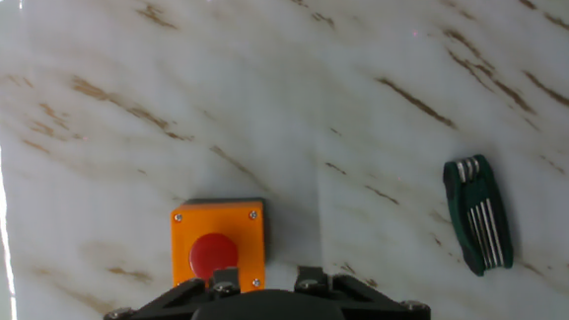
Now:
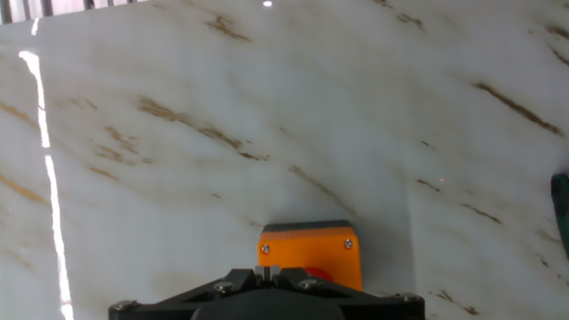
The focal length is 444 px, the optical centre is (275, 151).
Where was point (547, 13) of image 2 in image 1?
[445, 18]
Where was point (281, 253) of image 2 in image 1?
[193, 222]
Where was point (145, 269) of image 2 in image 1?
[73, 238]
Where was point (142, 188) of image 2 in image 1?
[73, 162]
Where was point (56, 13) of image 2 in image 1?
out of view
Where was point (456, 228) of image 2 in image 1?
[358, 208]
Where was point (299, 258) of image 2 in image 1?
[206, 225]
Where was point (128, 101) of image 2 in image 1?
[63, 80]
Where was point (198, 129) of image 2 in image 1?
[128, 109]
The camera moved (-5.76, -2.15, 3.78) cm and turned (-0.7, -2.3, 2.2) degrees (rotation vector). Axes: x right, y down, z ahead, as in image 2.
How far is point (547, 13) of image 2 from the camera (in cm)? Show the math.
In image 1: (445, 18)
Lens distortion: small
Without the rotation = (445, 18) rotated by (0.7, 2.3, -2.2) degrees = (461, 3)
Parallax in x = 461 − 547 = -86 px
Pixels from centre = 461 − 275 = 186 px
Depth = (focal length × move right − pixels from centre × move ahead) / parallax = (444 × (-5.76) − 186 × 3.78) / (-86) = (-2557.44 − 703.08) / (-86) = -3260.52 / (-86) = 37.9 cm
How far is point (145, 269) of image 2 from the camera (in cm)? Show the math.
In image 1: (73, 238)
Lens distortion: small
Without the rotation = (73, 238) rotated by (0.7, 2.3, -2.2) degrees = (98, 238)
Parallax in x = 98 − 145 = -47 px
Pixels from centre = 98 − 275 = -177 px
Depth = (focal length × move right − pixels from centre × move ahead) / parallax = (444 × (-5.76) − (-177) × 3.78) / (-47) = (-2557.44 − (-669.06)) / (-47) = -1888.38 / (-47) = 40.2 cm
